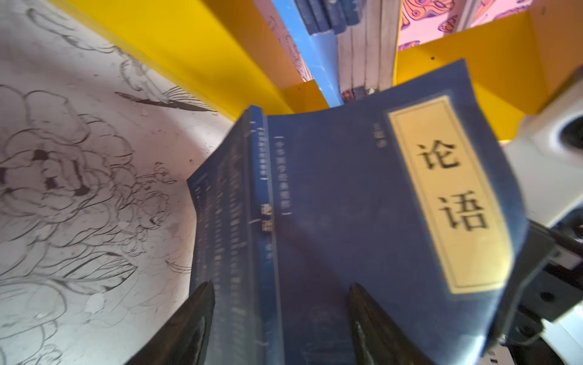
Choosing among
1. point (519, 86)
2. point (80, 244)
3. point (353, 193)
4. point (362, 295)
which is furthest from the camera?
point (519, 86)

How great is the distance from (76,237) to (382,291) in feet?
0.63

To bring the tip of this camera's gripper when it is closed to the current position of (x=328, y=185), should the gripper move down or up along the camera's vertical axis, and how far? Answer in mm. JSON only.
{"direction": "up", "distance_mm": 48}

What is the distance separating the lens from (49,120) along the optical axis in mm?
132

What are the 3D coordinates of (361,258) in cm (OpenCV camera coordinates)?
(3.8, 3.5, 9.5)

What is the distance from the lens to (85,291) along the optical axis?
142 millimetres

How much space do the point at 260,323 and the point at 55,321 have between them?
139 millimetres

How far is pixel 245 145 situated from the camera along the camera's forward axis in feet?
0.39

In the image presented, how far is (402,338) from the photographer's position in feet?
0.20

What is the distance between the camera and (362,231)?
0.322 feet

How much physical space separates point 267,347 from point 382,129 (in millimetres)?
114

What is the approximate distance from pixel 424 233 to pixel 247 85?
0.936 feet

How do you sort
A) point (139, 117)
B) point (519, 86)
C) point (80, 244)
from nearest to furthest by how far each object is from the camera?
point (80, 244)
point (139, 117)
point (519, 86)

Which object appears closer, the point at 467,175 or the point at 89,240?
the point at 467,175

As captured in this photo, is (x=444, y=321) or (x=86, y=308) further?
(x=86, y=308)

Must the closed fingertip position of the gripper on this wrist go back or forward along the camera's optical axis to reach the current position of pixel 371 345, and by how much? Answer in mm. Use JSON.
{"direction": "back", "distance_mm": 22}

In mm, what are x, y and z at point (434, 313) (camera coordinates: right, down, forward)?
(65, 53, 86)

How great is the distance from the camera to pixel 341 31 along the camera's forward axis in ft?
0.48

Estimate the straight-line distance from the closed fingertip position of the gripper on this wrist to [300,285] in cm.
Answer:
1.2

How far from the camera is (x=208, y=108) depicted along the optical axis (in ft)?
0.82

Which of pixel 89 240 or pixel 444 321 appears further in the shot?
pixel 89 240

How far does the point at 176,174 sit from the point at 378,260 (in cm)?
19.3

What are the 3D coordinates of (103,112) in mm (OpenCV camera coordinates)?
(-136, -48, 158)

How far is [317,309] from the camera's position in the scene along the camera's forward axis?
9.3 centimetres

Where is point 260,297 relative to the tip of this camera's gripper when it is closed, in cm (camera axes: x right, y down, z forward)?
(-0.9, 0.1, 0.2)

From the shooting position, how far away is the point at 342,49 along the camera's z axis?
0.24 m
